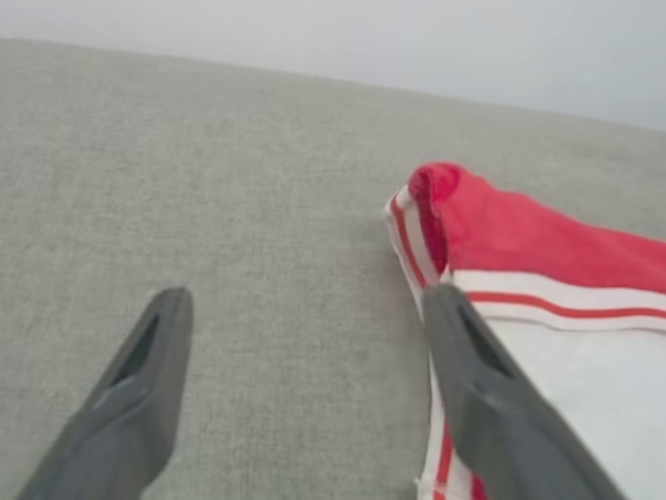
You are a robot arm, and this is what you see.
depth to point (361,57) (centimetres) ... 62
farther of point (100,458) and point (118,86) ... point (118,86)
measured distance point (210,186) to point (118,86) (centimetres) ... 13
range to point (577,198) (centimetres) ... 34
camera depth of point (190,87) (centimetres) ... 38
